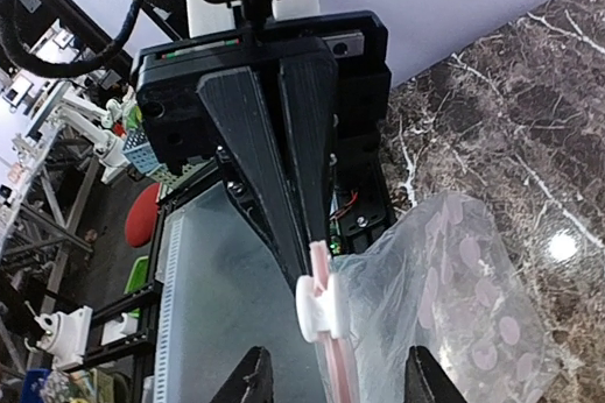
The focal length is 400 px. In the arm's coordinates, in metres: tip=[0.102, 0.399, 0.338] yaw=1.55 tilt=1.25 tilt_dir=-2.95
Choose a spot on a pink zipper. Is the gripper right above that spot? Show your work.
Pink zipper: pixel (339, 372)
Going straight down, the gripper lands at: (339, 365)
Gap right in the image ≈ -0.001 m
Gap up in the image ≈ -0.002 m
Image right, in the arm's axes = (cos(yaw), sin(yaw)) = (cos(1.55), sin(1.55)) = (0.021, 1.000)
Image up, in the arm's axes = (-sin(yaw), cos(yaw)) = (-1.000, 0.021)
Move = gap right × image right + gap up × image up = -0.001 × (0.021, 1.000) + (-0.002) × (-1.000, 0.021) = (0.002, -0.001) m
Target = tip + move = (0.102, 0.399) + (0.002, -0.001) = (0.104, 0.398) m
Distance to move = √(0.002² + (-0.001)²) = 0.002 m
Lined up (within 0.02 m)? 0.002 < 0.02, so yes
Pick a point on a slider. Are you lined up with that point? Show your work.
Slider: pixel (323, 304)
Going straight down, the gripper lands at: (339, 365)
Gap right in the image ≈ 0.001 m
Gap up in the image ≈ 0.014 m
Image right, in the arm's axes = (cos(yaw), sin(yaw)) = (cos(1.55), sin(1.55)) = (0.021, 1.000)
Image up, in the arm's axes = (-sin(yaw), cos(yaw)) = (-1.000, 0.021)
Move = gap right × image right + gap up × image up = 0.001 × (0.021, 1.000) + 0.014 × (-1.000, 0.021) = (-0.014, 0.001) m
Target = tip + move = (0.102, 0.399) + (-0.014, 0.001) = (0.088, 0.400) m
Distance to move = √((-0.014)² + 0.001²) = 0.014 m
Lined up (within 0.02 m)? 0.014 < 0.02, so yes
